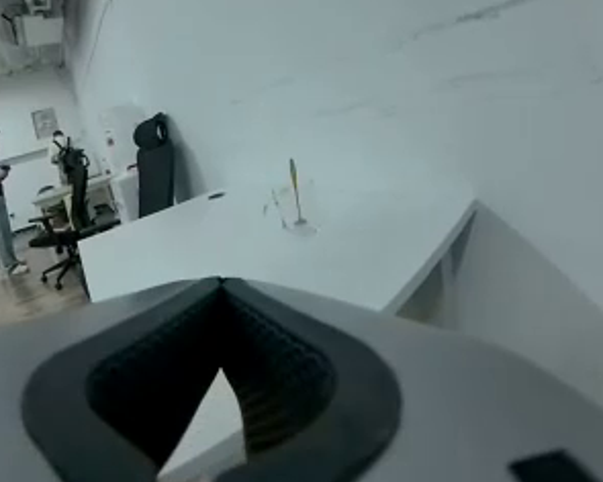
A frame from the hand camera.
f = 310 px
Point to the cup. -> column 295, row 213
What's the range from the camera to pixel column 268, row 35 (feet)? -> ~2.3 feet
